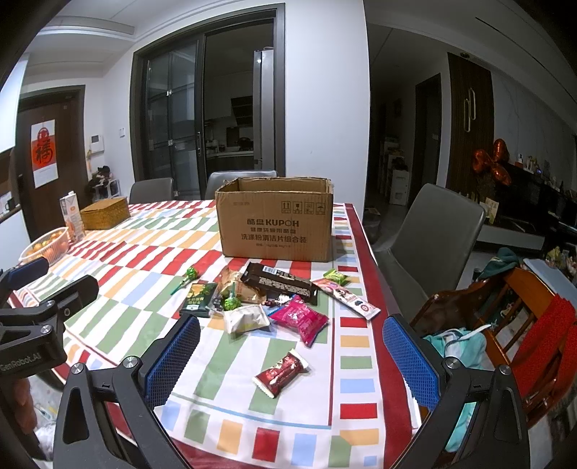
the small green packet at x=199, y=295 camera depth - 34.7 cm
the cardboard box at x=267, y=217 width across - 22.9 cm
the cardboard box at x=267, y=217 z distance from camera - 42.6 cm
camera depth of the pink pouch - 29.3 cm
